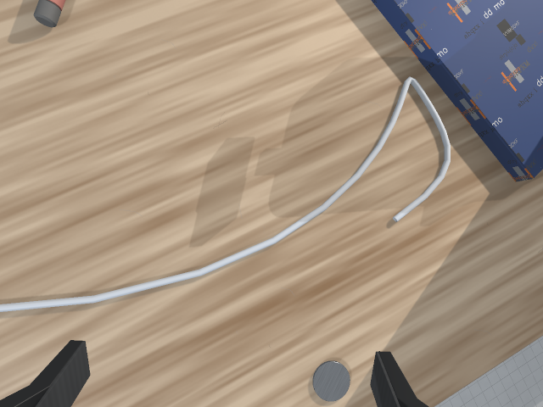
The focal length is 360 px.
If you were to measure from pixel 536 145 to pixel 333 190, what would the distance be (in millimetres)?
128

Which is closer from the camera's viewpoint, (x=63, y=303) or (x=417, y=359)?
(x=63, y=303)

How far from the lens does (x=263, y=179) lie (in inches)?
7.88

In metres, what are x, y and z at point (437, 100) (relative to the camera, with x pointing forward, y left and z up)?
(0.222, -0.103, 0.064)

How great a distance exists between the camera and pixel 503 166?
22.5cm

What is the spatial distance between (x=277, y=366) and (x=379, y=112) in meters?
0.157

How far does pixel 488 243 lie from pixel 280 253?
13.0cm

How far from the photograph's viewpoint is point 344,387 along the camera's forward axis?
196 millimetres

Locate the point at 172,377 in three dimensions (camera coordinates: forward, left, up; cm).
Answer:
(18.4, 5.1, -8.9)

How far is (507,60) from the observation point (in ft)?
0.713

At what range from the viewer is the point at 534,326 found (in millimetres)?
220

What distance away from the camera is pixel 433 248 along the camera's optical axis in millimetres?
213

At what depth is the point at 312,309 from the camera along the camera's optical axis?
0.652 ft

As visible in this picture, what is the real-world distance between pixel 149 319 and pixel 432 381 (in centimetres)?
16.3

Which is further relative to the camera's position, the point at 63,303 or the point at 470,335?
the point at 470,335

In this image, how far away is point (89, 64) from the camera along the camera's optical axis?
0.190 metres
